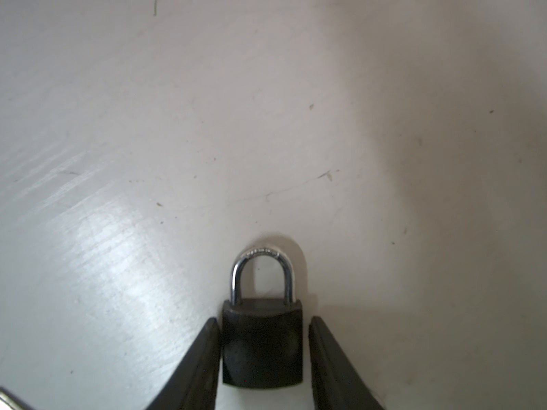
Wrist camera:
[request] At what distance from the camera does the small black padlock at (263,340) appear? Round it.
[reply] Approx. 4 inches
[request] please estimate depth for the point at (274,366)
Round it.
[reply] Approx. 4 inches
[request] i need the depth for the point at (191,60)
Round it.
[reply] Approx. 4 inches
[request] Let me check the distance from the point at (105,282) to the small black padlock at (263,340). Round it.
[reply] Approx. 3 inches
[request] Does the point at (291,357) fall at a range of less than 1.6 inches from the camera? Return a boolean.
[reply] False
